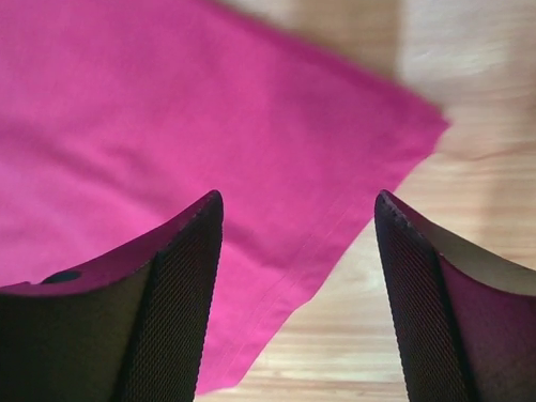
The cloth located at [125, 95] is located 94 mm from the end effector's fingertips.
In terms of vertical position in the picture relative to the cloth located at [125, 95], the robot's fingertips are further down.
